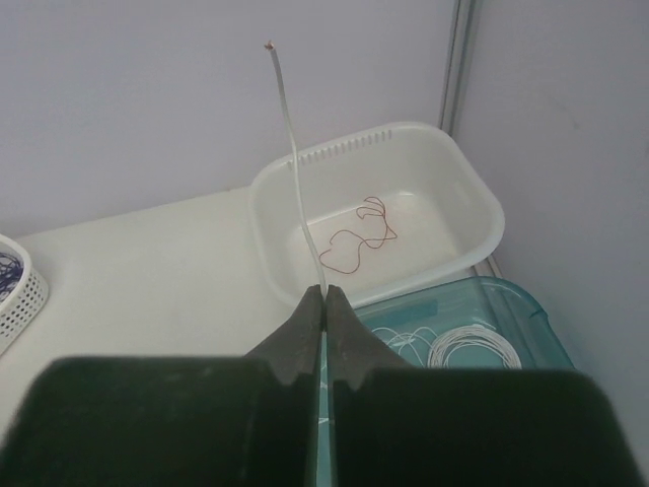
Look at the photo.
Of the teal tray at (518, 300) and the white tub at (476, 192), which one is farther from the camera?
A: the teal tray
B: the white tub
=> B: the white tub
Of the spot at (175, 36) and the spot at (106, 162), which one is farther from the camera?
A: the spot at (175, 36)
B: the spot at (106, 162)
=> B: the spot at (106, 162)
Of the spot at (554, 188) and the spot at (410, 131), which one is farther from the camera?
A: the spot at (410, 131)
B: the spot at (554, 188)
=> A: the spot at (410, 131)
Of the spot at (524, 134) and the spot at (158, 93), which one is farther from the camera?
A: the spot at (524, 134)
B: the spot at (158, 93)
=> B: the spot at (158, 93)
The spot at (475, 365) is how far from the camera?
A: 585 mm
B: 2044 mm
C: 1094 mm
=> A: 585 mm
